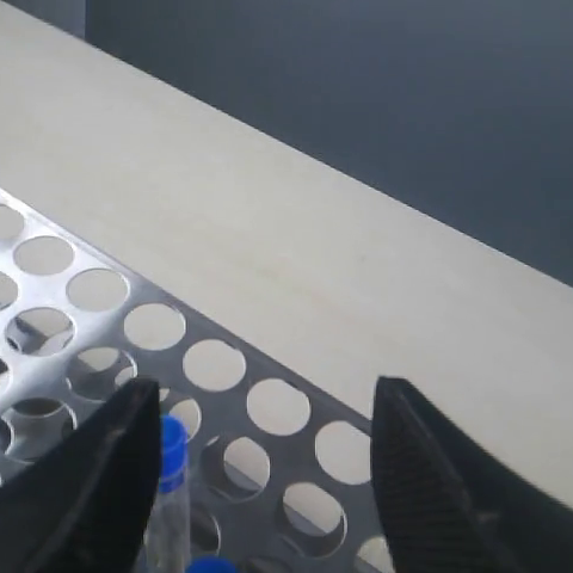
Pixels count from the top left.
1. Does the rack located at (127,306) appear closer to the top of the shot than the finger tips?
yes
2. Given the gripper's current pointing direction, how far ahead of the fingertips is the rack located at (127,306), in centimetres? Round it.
9 cm
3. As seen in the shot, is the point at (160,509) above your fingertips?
no
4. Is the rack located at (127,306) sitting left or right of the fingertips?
left
